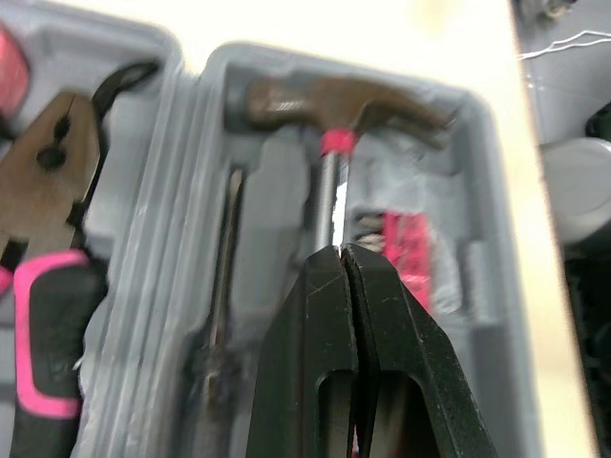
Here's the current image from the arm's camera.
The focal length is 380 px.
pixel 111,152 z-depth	4.7 inches.
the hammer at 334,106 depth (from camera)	5.3 inches.
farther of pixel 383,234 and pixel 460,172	Pixel 460,172.
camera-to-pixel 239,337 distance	4.5 inches.
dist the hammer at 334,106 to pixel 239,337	3.4 inches.
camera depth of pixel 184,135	5.0 inches.
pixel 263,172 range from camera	5.2 inches.
